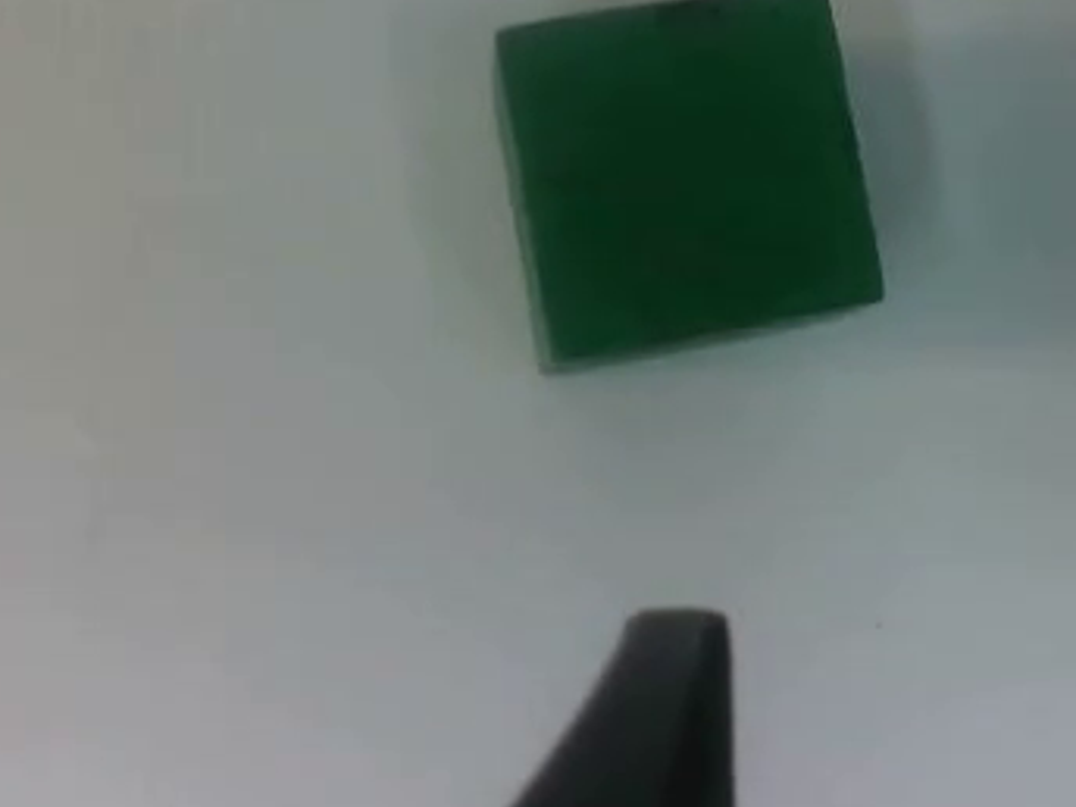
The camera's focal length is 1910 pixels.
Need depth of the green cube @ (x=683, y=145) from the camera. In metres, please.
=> It's about 0.270 metres away.
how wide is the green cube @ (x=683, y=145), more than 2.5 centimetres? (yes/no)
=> Yes
